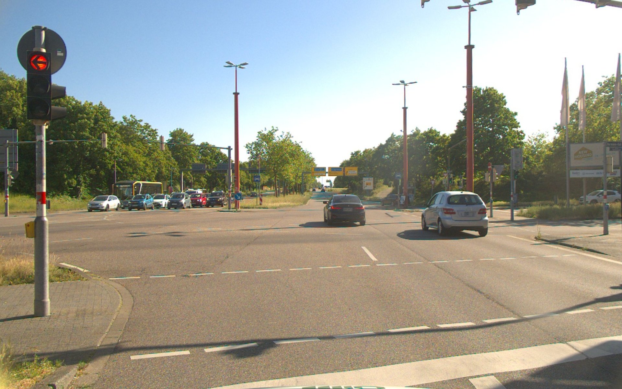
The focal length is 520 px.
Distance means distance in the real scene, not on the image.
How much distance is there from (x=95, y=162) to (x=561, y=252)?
7525 cm

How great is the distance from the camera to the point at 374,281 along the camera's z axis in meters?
9.46

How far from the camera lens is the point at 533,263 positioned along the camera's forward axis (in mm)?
12080

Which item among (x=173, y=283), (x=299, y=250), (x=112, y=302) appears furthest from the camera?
(x=299, y=250)

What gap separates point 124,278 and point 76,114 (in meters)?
60.3

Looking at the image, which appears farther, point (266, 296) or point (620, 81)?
point (620, 81)

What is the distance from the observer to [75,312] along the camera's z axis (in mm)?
6889

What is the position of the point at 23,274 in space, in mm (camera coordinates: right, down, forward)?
(-5218, 1419, 9335)

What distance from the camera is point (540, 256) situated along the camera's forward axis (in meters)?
13.3

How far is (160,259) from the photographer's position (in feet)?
40.3

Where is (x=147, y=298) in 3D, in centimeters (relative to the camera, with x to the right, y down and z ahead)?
(-254, 154, 789)

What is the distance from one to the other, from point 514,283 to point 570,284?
95cm

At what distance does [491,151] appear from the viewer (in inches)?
2567

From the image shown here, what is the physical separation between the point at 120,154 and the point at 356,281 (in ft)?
215

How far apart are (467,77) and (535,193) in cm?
3911

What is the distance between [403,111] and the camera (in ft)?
181

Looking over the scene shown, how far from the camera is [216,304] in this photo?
754 cm

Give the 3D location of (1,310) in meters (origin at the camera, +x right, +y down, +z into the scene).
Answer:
(-4.20, 1.51, 6.97)

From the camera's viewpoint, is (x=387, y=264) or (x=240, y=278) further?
(x=387, y=264)

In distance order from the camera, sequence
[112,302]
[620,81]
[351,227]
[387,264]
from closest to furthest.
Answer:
1. [112,302]
2. [387,264]
3. [351,227]
4. [620,81]

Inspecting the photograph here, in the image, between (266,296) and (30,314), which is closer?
(30,314)

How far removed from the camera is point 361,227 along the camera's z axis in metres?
23.8

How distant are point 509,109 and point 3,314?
218 feet
